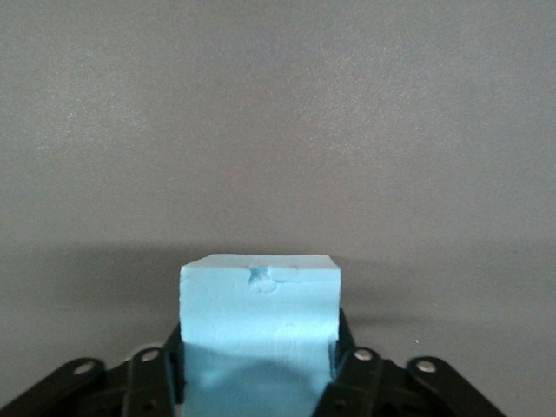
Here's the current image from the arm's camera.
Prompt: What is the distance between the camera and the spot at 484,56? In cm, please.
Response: 17.8

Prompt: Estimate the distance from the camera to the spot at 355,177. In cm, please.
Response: 18.3

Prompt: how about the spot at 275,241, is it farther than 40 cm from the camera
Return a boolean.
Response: false

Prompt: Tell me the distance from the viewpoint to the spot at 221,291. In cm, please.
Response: 12.9

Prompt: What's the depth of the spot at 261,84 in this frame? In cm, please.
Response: 17.9

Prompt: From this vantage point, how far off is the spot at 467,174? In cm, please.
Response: 18.3

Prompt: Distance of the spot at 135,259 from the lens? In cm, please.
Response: 18.6

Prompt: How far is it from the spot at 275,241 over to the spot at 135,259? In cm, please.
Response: 7.9

